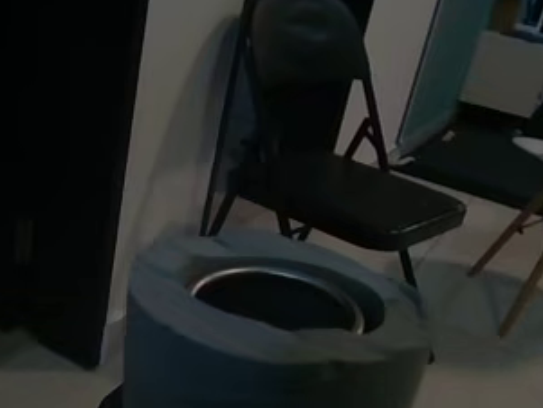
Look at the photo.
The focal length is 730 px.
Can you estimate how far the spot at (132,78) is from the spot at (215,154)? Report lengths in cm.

37.3 centimetres

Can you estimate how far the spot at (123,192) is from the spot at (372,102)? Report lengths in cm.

59.1 centimetres

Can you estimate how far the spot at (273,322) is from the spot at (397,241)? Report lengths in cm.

115.4 centimetres

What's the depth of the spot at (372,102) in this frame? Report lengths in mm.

1506 millimetres

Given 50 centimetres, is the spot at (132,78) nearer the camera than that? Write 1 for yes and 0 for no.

0

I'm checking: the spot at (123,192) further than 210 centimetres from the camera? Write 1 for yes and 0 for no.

0

